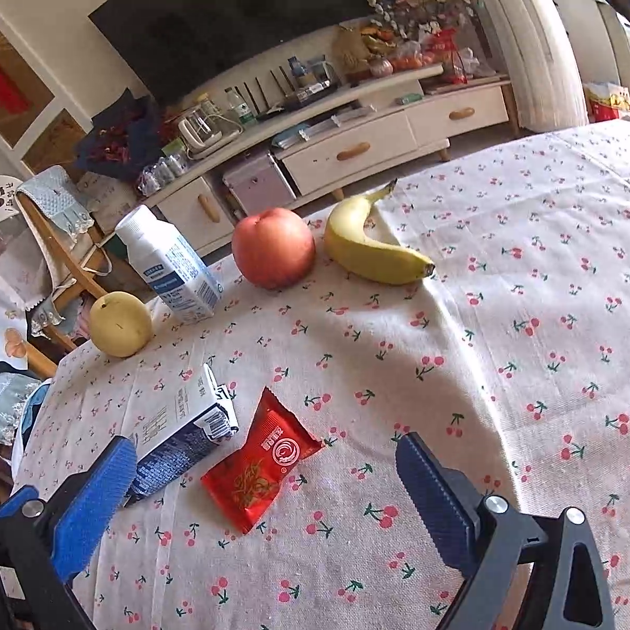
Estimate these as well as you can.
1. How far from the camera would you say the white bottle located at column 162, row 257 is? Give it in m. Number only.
0.286
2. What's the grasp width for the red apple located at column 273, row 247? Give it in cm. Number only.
7.6
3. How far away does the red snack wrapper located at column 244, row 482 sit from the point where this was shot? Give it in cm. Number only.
18.0
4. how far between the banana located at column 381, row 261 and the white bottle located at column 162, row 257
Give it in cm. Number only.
19.5
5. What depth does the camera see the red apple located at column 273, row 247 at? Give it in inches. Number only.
10.7
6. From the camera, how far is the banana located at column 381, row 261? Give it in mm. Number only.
228
